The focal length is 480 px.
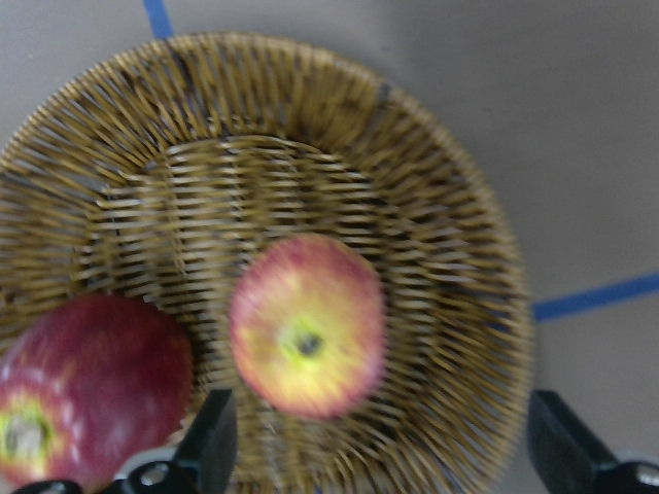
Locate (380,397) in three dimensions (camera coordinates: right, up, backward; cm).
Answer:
(2.2, -7.1, -22.3)

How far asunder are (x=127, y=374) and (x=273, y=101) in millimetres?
120

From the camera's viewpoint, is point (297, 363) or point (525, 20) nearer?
point (297, 363)

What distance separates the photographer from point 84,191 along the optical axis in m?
0.219

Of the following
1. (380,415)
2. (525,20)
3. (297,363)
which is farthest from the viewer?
(380,415)

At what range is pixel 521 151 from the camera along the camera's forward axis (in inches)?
8.13

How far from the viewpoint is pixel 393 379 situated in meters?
0.220

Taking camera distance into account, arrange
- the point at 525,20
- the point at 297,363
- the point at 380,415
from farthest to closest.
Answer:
the point at 380,415 → the point at 525,20 → the point at 297,363

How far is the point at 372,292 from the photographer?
183 mm

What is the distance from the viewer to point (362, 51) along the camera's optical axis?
205 mm

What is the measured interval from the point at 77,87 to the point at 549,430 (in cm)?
20.2

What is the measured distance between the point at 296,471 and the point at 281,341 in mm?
100

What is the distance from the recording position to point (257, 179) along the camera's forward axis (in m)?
0.215

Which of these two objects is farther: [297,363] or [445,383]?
[445,383]

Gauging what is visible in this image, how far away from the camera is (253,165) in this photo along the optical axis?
21.4cm

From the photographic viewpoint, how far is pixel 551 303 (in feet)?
0.703

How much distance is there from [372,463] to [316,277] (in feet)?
0.348

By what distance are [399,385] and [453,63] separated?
14.5 centimetres

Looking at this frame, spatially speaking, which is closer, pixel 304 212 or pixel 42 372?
pixel 42 372

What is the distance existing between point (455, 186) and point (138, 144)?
0.139 metres

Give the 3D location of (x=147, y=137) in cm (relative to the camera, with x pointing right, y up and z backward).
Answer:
(-8.3, 4.8, -21.1)

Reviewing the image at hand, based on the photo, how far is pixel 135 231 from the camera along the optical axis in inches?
8.94

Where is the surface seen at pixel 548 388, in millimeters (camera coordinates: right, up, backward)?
(98, -65, -217)
